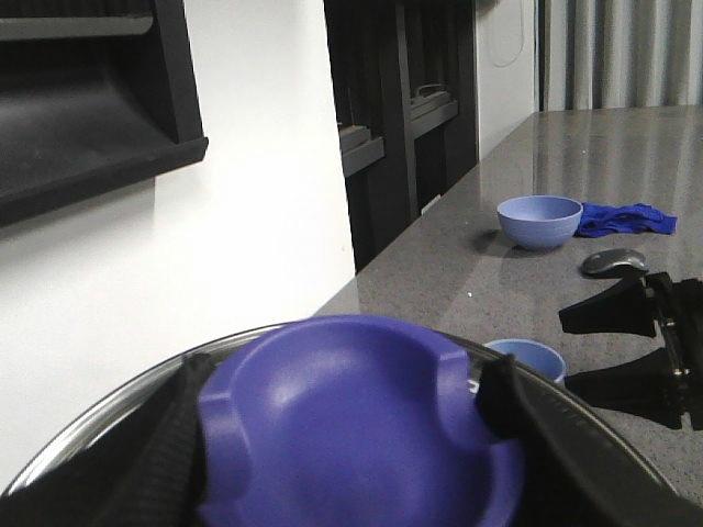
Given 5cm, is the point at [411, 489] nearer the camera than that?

no

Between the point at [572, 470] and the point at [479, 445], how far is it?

approx. 1.9cm

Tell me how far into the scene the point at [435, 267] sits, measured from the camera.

approx. 94.2cm

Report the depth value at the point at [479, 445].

approx. 8.8cm

